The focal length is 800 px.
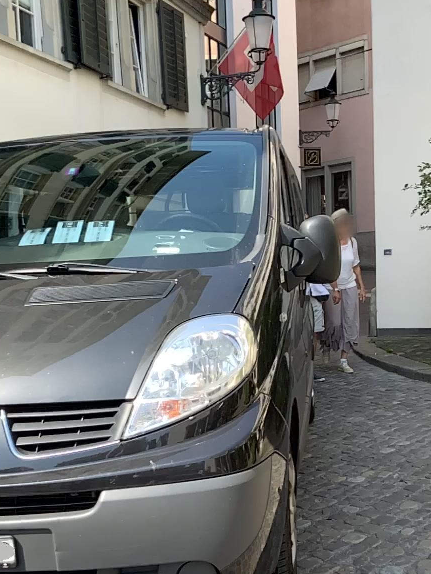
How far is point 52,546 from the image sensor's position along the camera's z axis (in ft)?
7.46

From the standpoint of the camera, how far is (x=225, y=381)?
2.62 m

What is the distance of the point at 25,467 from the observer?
2.33 metres

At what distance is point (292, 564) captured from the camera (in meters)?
2.93

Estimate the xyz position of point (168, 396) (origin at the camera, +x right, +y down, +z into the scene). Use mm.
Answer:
(-148, 346, 2511)

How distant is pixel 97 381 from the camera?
8.53 ft

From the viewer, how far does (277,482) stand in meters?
2.46

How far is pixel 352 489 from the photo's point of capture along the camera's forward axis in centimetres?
418

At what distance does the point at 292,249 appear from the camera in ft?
10.6

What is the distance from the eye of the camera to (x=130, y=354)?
272 centimetres
